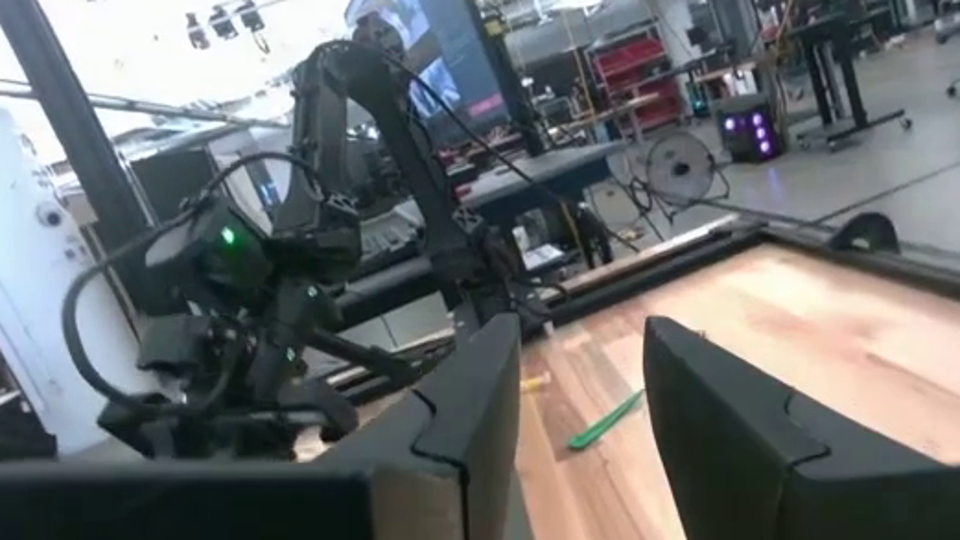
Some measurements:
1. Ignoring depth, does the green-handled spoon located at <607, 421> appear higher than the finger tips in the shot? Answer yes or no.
no
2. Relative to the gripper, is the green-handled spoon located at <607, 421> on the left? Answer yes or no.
no
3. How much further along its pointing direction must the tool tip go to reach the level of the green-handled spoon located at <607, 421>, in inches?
12.8
